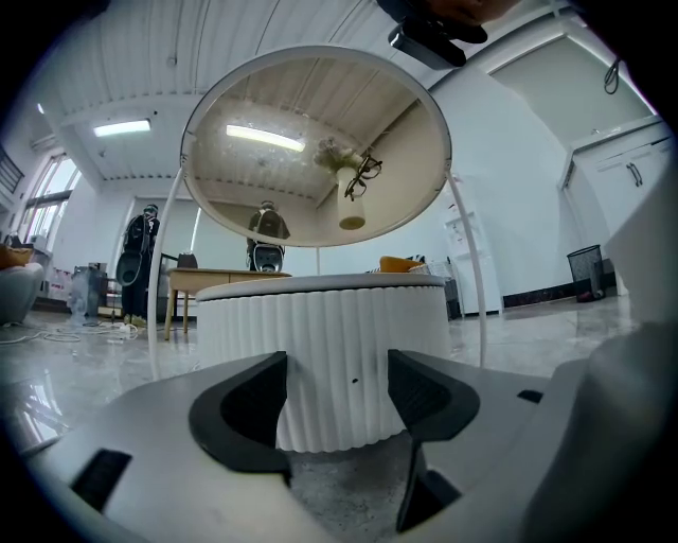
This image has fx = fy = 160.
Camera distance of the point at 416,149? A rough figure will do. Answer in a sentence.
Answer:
The camera is separated from the point at 416,149 by 23 cm.
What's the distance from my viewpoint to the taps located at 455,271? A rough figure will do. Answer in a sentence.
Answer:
This photo doesn't show any taps.
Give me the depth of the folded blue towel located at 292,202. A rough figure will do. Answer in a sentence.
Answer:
I can't find the folded blue towel in this picture.
